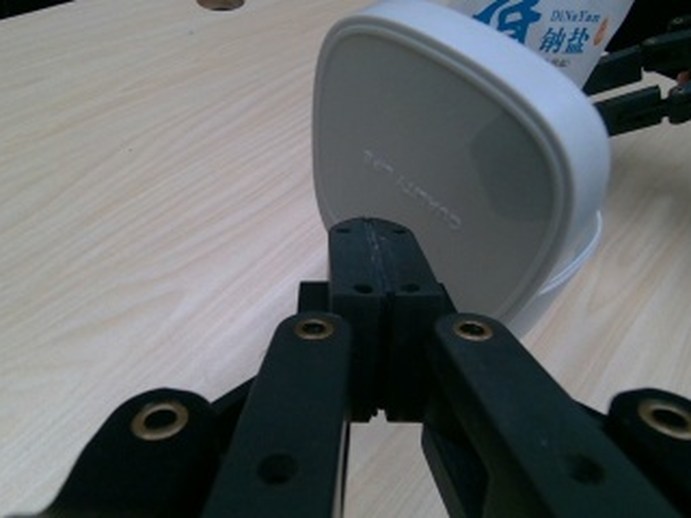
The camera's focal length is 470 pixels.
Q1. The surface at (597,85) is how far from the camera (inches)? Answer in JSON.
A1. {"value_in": 12.9}

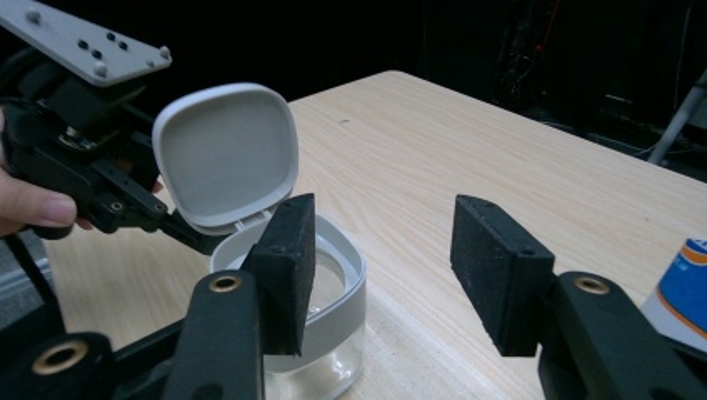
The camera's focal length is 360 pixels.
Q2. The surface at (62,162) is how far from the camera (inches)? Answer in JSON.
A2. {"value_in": 7.6}

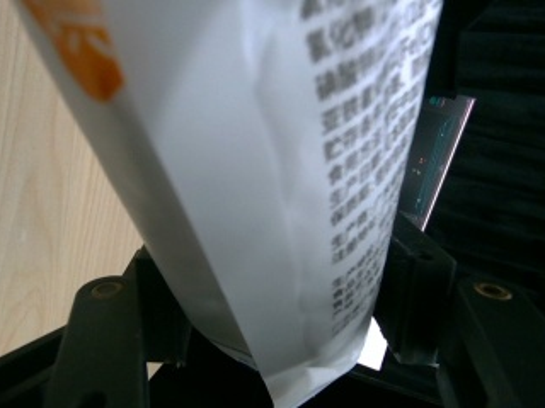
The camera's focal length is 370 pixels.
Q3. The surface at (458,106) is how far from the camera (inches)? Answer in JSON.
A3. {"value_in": 47.1}

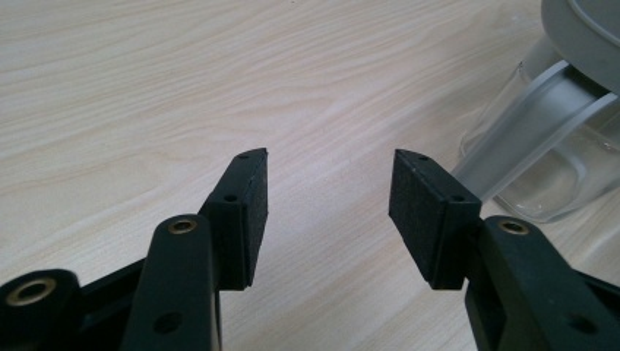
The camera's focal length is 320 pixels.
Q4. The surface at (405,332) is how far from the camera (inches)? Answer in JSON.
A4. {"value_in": 5.8}

